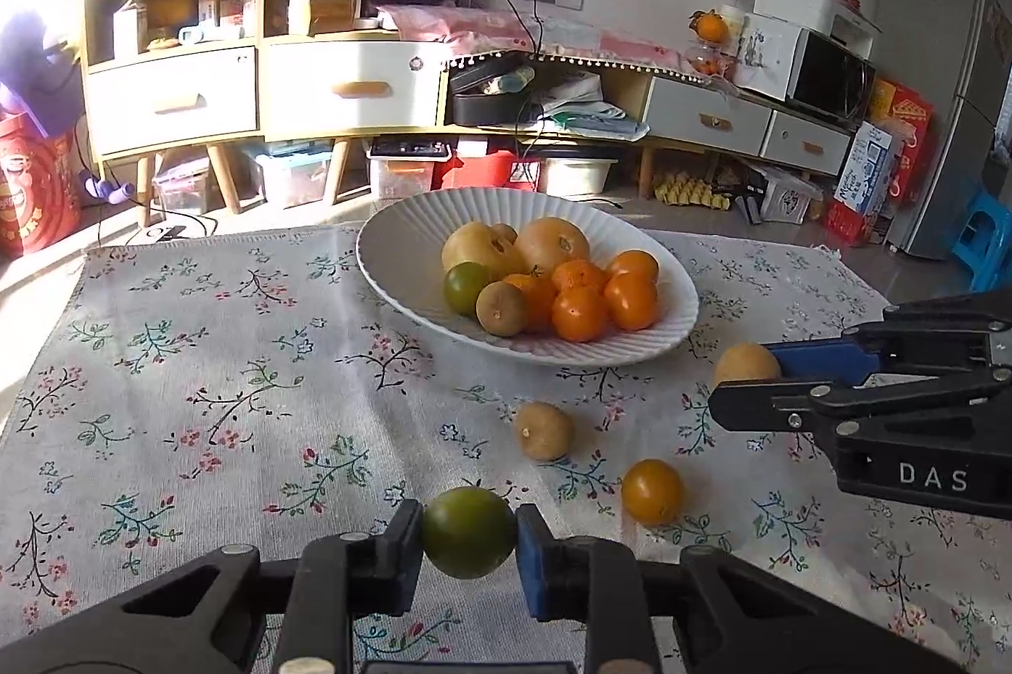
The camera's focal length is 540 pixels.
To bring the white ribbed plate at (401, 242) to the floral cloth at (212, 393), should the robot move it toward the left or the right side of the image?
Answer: left
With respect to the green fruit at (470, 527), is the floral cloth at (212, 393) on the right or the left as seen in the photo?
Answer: left
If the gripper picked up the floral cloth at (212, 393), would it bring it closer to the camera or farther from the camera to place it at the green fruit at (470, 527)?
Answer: closer
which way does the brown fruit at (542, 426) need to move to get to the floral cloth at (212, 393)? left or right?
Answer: left
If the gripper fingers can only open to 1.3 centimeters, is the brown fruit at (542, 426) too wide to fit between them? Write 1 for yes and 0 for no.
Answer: 1
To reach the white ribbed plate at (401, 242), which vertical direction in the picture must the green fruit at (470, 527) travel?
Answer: up
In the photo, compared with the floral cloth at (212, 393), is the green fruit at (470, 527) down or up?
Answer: down
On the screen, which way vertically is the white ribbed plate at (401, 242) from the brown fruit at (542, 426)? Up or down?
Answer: up
